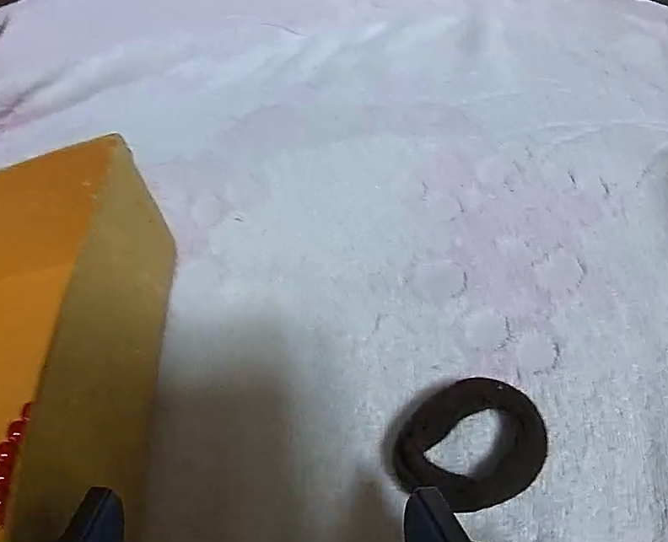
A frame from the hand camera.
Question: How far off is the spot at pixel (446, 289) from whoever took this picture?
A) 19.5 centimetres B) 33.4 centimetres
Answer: A

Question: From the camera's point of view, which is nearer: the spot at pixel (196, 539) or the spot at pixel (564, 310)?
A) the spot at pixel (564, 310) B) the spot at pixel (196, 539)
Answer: B

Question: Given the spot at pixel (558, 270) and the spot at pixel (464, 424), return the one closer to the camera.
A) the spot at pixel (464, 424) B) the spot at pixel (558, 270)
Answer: A

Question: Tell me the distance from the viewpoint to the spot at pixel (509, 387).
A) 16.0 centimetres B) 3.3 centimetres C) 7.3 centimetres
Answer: A

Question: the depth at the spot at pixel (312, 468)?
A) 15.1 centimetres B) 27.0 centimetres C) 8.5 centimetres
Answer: A

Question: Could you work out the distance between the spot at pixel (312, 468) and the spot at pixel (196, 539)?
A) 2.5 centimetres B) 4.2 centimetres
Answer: B

